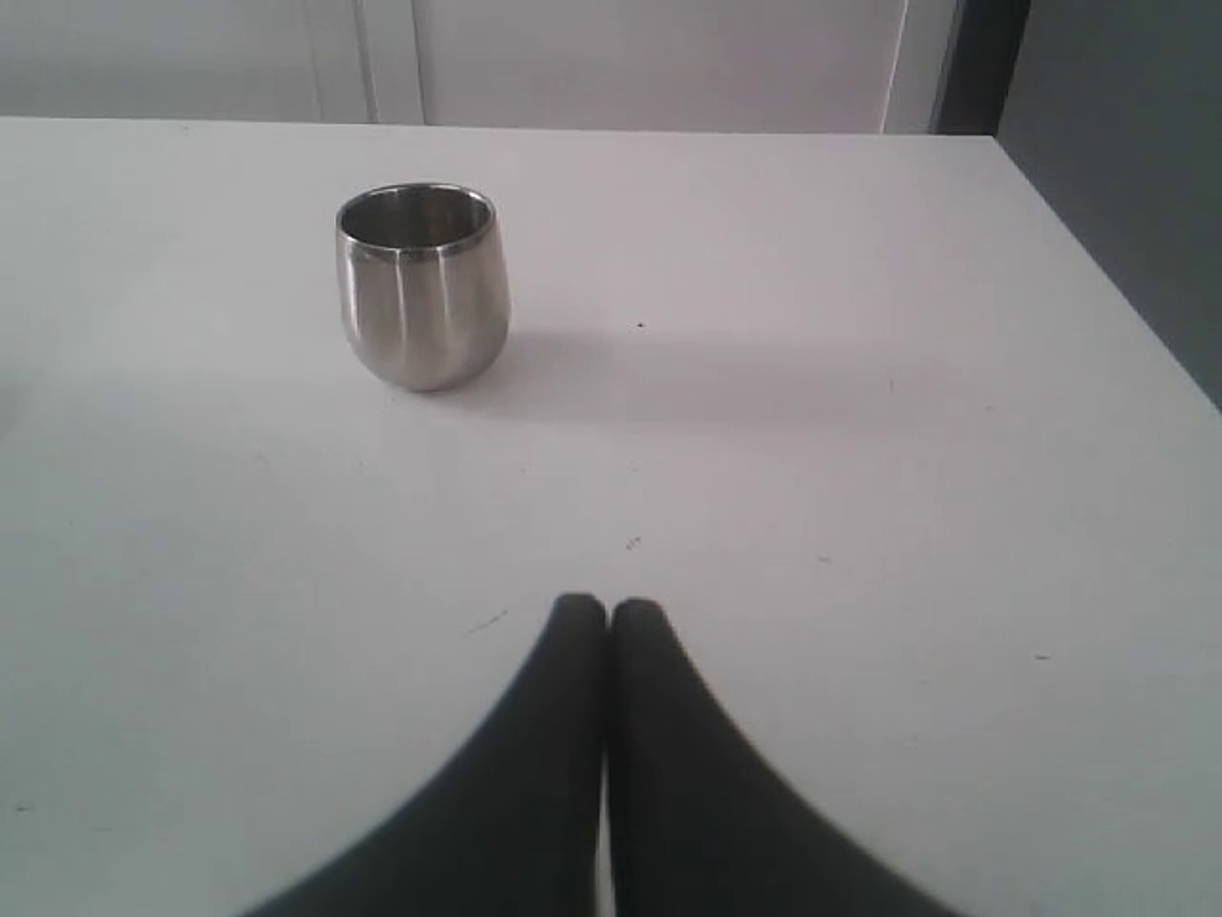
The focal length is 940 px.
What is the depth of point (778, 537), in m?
0.361
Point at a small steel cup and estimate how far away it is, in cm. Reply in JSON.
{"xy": [447, 285], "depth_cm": 39.6}
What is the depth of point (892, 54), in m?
1.084
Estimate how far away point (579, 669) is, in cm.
9.6
